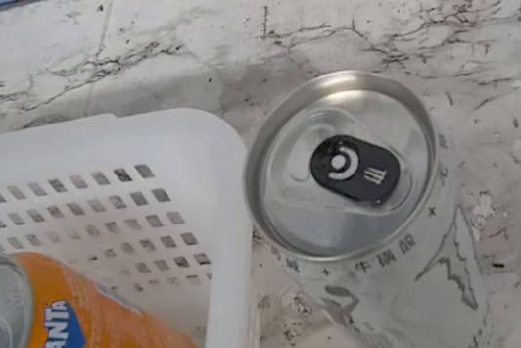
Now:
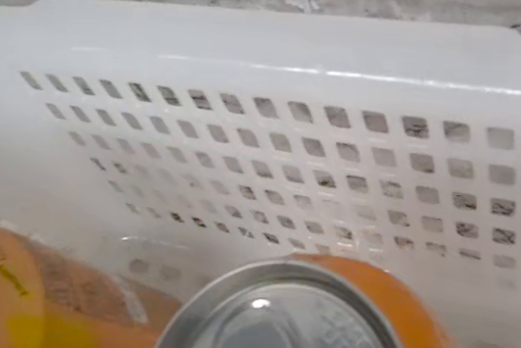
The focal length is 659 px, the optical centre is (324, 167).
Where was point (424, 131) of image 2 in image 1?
[84, 183]
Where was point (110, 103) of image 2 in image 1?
out of view
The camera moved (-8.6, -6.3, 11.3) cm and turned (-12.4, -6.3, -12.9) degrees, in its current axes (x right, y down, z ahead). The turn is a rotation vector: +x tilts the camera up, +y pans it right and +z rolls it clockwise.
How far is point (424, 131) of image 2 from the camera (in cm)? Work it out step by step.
Match in image 1: (84, 183)
Lens distortion: small
Without the rotation = (84, 183) rotated by (12.4, 6.3, 12.9) degrees = (176, -4)
Shift in x = 176 - 424 = -248 px
Pixels from centre = 176 - 324 = -148 px
Depth = (focal length × move right - pixels from centre × move ahead) / shift = (659 × (-8.6) - (-148) × 11.3) / (-248) = (-5667.4 - (-1672.4)) / (-248) = -3995 / (-248) = 16.1 cm
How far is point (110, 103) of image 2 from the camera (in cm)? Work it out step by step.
Match in image 1: out of view, so can't triangulate
Depth ≈ 20.1 cm
